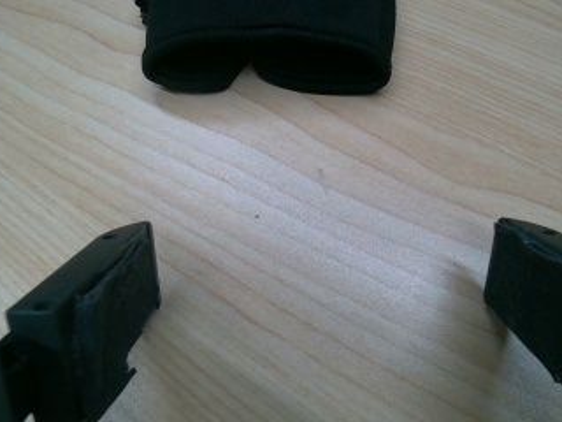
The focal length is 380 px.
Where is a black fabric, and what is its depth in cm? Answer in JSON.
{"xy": [192, 27], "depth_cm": 11.8}
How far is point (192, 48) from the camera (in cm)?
13.3
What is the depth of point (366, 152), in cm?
12.3
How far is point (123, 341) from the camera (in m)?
0.071
